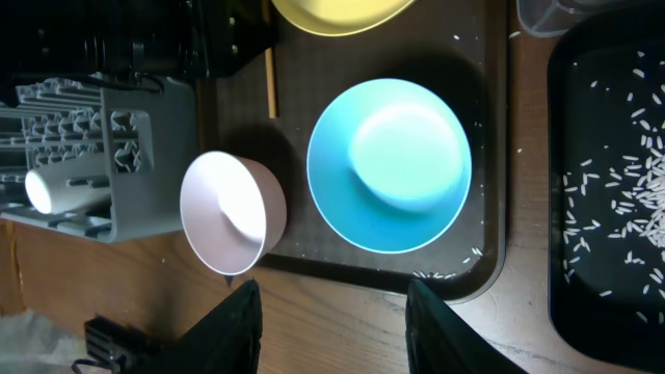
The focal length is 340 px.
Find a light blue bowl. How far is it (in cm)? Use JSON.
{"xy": [389, 152], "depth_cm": 26.8}
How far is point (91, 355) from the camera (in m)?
0.560
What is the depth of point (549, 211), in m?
0.218
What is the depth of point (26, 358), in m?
0.852
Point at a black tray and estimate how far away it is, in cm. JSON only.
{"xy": [411, 50], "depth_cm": 25.5}
